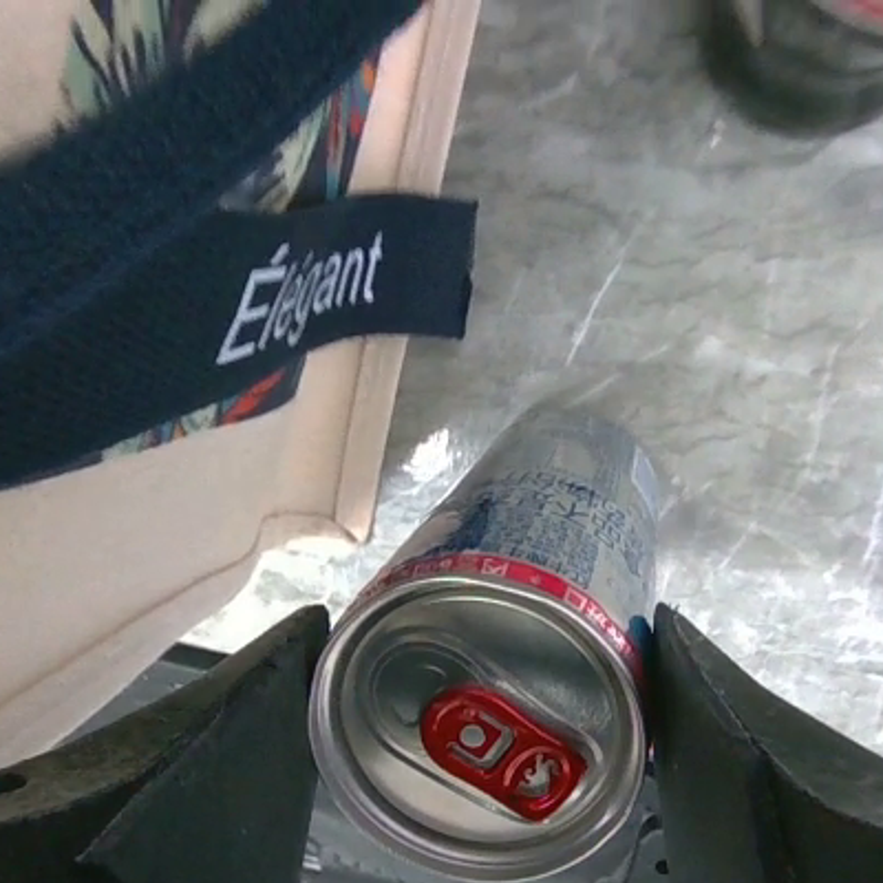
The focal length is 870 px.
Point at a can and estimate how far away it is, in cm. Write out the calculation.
Location: (480, 740)
Opposite edges: (331, 635), (642, 650)
Span in pixels = √((642 − 331)² + (650 − 635)²) = 311 px
Real span ≈ 4.6 cm
Distance from the camera = focal length × real span / span in pixels = 870 × 4.6 / 311 = 12.9 cm
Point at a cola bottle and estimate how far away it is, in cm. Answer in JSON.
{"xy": [813, 67], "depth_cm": 16.8}
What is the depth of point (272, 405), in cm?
21.0
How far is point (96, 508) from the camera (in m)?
0.15
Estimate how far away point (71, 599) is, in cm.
15.3
